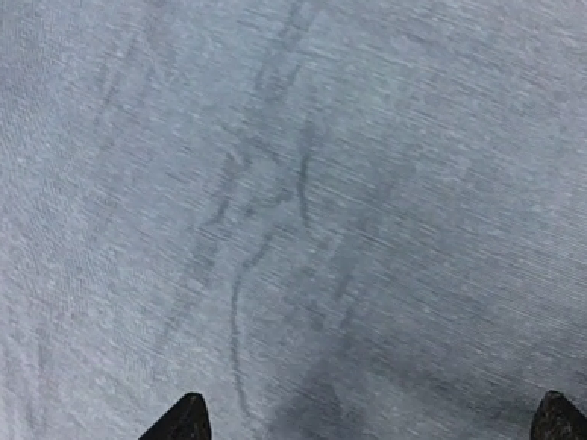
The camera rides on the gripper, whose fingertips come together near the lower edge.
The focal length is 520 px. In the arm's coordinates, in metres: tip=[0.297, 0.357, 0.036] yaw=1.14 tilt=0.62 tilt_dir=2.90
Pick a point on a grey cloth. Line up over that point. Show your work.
Grey cloth: pixel (361, 119)
Going straight down, the gripper lands at: (383, 396)
Error right in the picture: about -0.005 m
Error up in the picture: about 0.065 m
Picture right, in the arm's axes = (cos(yaw), sin(yaw)) = (cos(1.14), sin(1.14)) = (0.418, 0.909)
Picture up, in the arm's axes = (-sin(yaw), cos(yaw)) = (-0.909, 0.418)
Move = error right * picture right + error up * picture up = -0.005 * (0.418, 0.909) + 0.065 * (-0.909, 0.418) = (-0.061, 0.023) m
Target = tip + move = (0.297, 0.357) + (-0.061, 0.023) = (0.236, 0.380) m
Distance to move = sqrt((-0.061)^2 + 0.023^2) = 0.065 m
Already lined up (within 0.02 m)? 0.065 >= 0.02, so no
